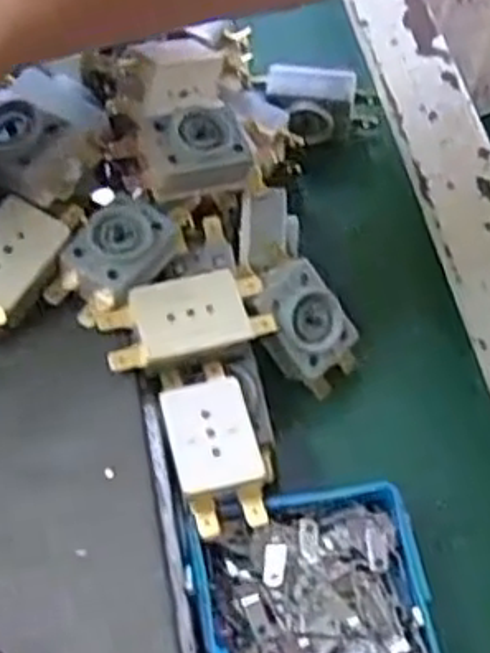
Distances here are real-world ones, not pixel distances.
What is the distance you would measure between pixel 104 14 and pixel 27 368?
4.72 inches

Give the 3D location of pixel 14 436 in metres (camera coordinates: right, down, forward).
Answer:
(-0.076, 0.036, 0.310)

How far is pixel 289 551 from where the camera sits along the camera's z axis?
0.310 m

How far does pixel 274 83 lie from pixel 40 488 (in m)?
0.203

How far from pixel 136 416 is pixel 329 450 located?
2.98 inches

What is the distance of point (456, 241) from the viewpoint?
39.4 cm

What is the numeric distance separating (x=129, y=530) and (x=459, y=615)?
0.115 m

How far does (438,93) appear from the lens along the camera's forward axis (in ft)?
1.436

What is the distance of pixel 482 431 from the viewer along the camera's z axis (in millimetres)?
352

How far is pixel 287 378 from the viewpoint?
0.363 metres

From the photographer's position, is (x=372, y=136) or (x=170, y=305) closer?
(x=170, y=305)

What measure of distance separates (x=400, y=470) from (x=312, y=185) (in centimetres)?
13.2

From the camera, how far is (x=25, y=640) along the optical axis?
0.279 metres

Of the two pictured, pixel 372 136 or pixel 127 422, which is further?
pixel 372 136

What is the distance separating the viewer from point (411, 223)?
39.8cm

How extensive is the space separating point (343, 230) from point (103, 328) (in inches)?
4.70

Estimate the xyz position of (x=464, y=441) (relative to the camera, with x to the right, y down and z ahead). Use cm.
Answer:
(7.9, 4.1, 35.0)

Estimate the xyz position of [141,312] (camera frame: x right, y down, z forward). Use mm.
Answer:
(-36, -5, 323)

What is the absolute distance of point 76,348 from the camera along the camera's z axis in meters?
0.326

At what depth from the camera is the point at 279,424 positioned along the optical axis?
0.353 meters
